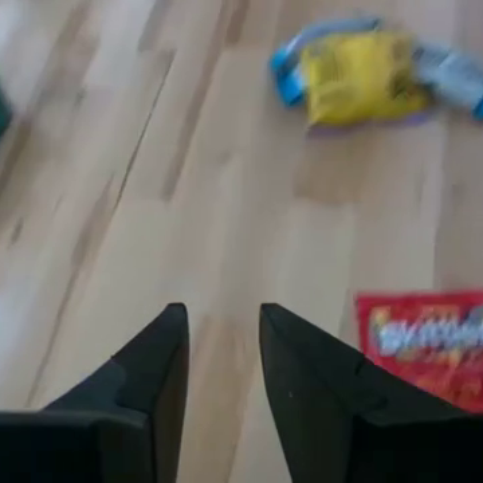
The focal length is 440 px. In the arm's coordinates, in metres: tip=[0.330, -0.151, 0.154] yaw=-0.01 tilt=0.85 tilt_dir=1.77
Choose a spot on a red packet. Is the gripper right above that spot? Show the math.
Red packet: at (447, 340)
Going straight down, the gripper lands at: (269, 403)
Error right in the image ≈ 0.098 m
Error up in the image ≈ 0.027 m
Image right, in the arm's axes = (cos(yaw), sin(yaw)) = (cos(-0.01), sin(-0.01)) = (1.000, -0.010)
Image up, in the arm's axes = (-sin(yaw), cos(yaw)) = (0.010, 1.000)
Move = error right * image right + error up * image up = 0.098 * (1.000, -0.010) + 0.027 * (0.010, 1.000) = (0.098, 0.026) m
New position = tip + move = (0.330, -0.151) + (0.098, 0.026) = (0.428, -0.125) m
Length of the move = sqrt(0.098^2 + 0.026^2) = 0.101 m
Lined up (within 0.02 m)? 0.101 >= 0.02, so no
